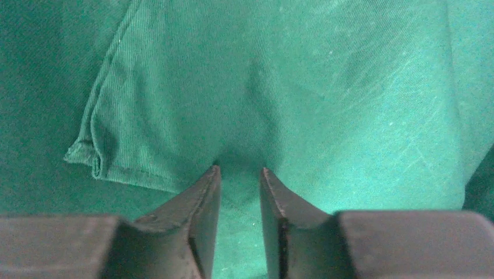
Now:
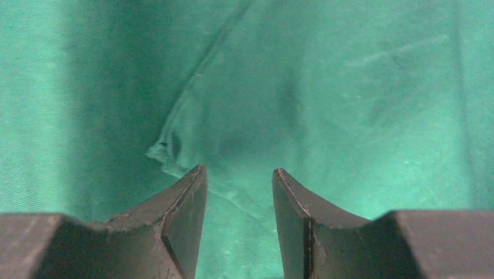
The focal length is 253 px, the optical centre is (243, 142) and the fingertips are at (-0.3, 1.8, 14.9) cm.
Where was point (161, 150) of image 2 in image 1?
[83, 149]
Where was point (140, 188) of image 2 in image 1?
[61, 204]
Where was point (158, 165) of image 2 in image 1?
[85, 171]
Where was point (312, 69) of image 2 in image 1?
[271, 21]
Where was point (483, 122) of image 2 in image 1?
[471, 65]
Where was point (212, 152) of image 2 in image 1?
[160, 141]
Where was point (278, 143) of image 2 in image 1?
[242, 120]
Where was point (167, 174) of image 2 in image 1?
[102, 180]
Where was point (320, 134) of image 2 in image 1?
[290, 103]
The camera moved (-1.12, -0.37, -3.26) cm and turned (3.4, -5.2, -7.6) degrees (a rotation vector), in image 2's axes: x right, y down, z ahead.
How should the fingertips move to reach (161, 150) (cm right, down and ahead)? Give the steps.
In image 1: (83, 149)
Lens distortion: small
With the camera's turn undone = (83, 149) rotated by (-3.4, 5.2, 7.6) degrees = (113, 145)
Disparity in x = 113 - 161 = -48 px
Pixels from centre = 113 - 243 = -130 px
Depth = (focal length * move right - pixels from centre * move ahead) / disparity = (253 * (-1.12) - (-130) * (-3.26)) / (-48) = (-283.36 - 423.8) / (-48) = -707.16 / (-48) = 14.7 cm
Right of the camera = (x - centre x) * depth / focal length = (161 - 243) * 14.7 / 253 = -4.8 cm
Down from the camera = (y - centre y) * depth / focal length = (150 - 142) * 14.7 / 253 = 0.5 cm
From the fingertips = (right, down, depth) - fingertips = (-4.8, 0.5, 14.7) - (-0.3, 1.8, 14.9) = (-4.5, -1.3, -0.2) cm
Would the fingertips close on that exact spot? maybe
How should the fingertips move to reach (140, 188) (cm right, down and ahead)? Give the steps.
In image 1: (61, 204)
Lens distortion: small
With the camera's turn undone = (61, 204) rotated by (-3.4, 5.2, 7.6) degrees = (85, 194)
Disparity in x = 85 - 140 = -55 px
Pixels from centre = 85 - 243 = -158 px
Depth = (focal length * move right - pixels from centre * move ahead) / disparity = (253 * (-1.12) - (-158) * (-3.26)) / (-55) = (-283.36 - 515.08) / (-55) = -798.44 / (-55) = 14.5 cm
Right of the camera = (x - centre x) * depth / focal length = (140 - 243) * 14.5 / 253 = -5.9 cm
Down from the camera = (y - centre y) * depth / focal length = (188 - 142) * 14.5 / 253 = 2.6 cm
From the fingertips = (right, down, depth) - fingertips = (-5.9, 2.6, 14.5) - (-0.3, 1.8, 14.9) = (-5.6, 0.8, -0.4) cm
Would the fingertips close on that exact spot? no
